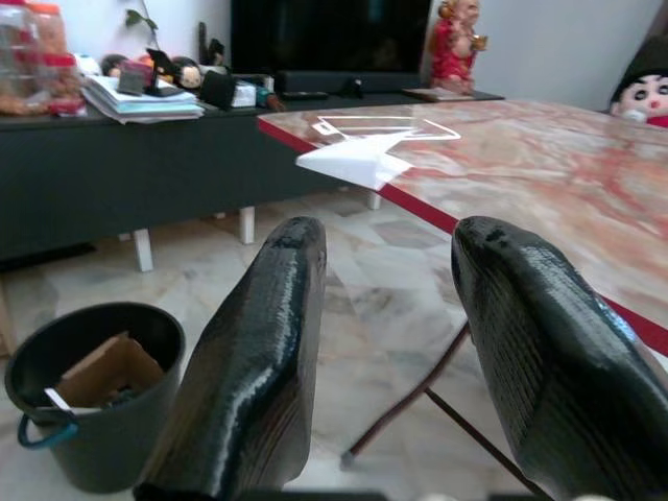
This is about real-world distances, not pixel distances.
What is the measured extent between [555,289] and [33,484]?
109.0 centimetres

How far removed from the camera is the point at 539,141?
0.671 m

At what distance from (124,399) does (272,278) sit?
3.098 feet

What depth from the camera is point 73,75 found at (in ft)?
3.779

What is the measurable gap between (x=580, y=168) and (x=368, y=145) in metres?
0.291

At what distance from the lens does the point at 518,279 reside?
6.7cm

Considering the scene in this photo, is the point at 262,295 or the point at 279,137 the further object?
the point at 279,137

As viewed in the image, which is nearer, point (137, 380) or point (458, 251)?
point (458, 251)

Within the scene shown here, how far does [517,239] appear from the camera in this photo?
0.246 feet

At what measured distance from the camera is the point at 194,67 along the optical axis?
4.676 feet

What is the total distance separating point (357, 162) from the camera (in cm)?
45.6

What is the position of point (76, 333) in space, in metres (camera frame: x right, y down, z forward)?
(-0.536, 0.190, 0.879)

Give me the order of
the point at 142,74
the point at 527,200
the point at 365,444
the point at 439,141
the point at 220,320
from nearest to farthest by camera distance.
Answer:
the point at 220,320
the point at 527,200
the point at 439,141
the point at 365,444
the point at 142,74

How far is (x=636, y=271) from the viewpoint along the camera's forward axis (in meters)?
0.329

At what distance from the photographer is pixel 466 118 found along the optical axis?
0.771 metres

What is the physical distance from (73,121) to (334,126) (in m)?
0.777

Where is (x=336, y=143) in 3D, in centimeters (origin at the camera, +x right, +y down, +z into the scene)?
(0.3, -12.2, 52.3)

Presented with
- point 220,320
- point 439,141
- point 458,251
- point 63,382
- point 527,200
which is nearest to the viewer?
point 220,320

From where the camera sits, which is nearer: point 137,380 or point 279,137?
point 279,137

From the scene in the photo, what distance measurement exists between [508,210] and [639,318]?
0.507 ft

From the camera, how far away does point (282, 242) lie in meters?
0.076

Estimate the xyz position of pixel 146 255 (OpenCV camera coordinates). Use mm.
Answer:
(-619, 43, 1396)

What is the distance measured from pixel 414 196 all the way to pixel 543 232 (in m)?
0.119
